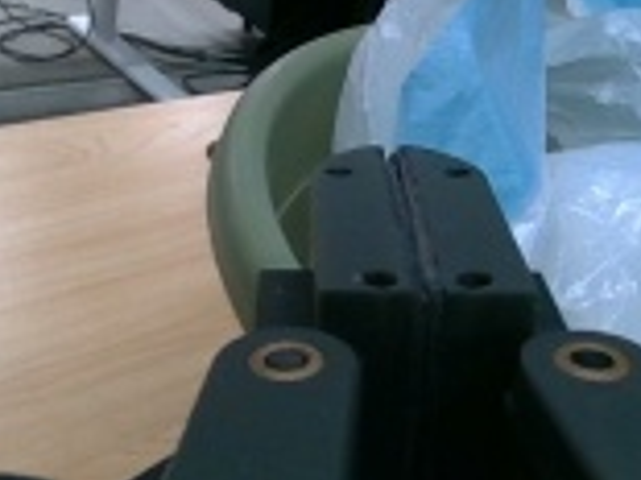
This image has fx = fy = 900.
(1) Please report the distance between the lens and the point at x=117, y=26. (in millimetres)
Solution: The camera is 2293 millimetres from the point at x=117, y=26.
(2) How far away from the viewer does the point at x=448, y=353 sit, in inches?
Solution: It's about 3.4 inches away.
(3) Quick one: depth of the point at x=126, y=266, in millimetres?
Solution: That's 456 millimetres.
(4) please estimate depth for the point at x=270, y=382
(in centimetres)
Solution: 7.4 centimetres or so.
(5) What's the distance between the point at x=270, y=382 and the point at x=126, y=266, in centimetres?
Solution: They're about 39.4 centimetres apart.
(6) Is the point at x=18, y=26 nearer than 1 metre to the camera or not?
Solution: No.
